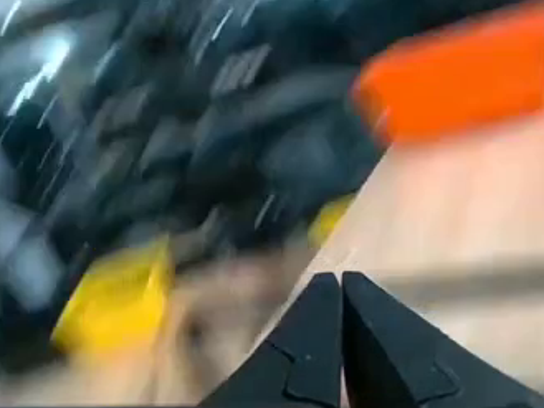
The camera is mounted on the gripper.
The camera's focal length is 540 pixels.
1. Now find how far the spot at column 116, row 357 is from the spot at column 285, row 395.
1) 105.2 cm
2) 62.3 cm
2) 62.3 cm
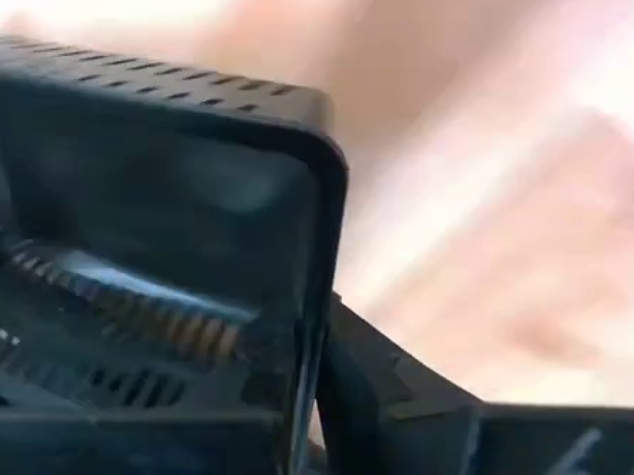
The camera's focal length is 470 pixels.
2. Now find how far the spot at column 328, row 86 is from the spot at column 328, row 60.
0.7 cm.
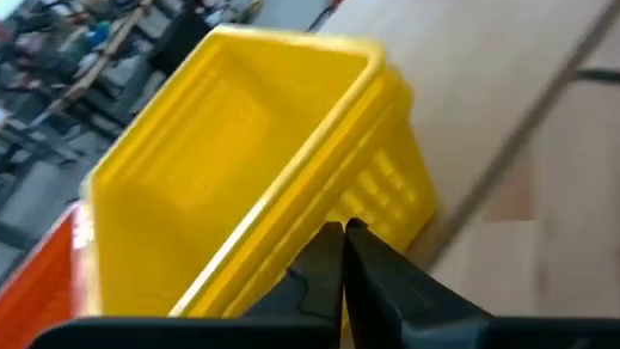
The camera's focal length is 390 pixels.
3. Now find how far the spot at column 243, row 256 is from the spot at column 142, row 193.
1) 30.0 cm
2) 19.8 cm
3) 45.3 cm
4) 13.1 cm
4) 13.1 cm
